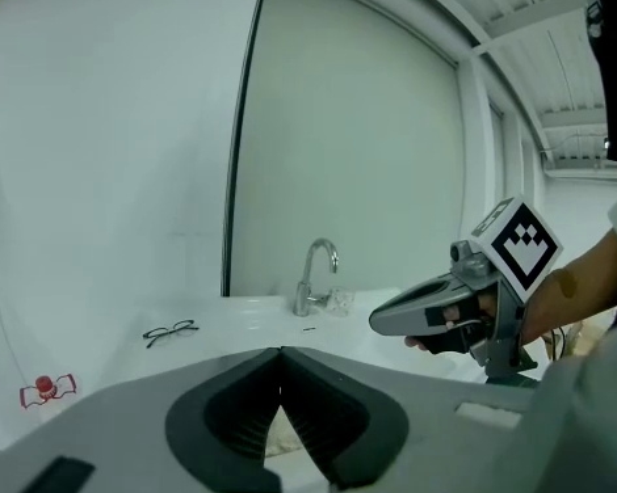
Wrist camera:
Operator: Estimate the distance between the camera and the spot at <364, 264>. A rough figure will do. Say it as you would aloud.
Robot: ninety-four centimetres
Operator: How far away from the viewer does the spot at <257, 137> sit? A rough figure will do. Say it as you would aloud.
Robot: sixty-six centimetres
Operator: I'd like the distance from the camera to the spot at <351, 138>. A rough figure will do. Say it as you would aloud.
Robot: eighty-two centimetres
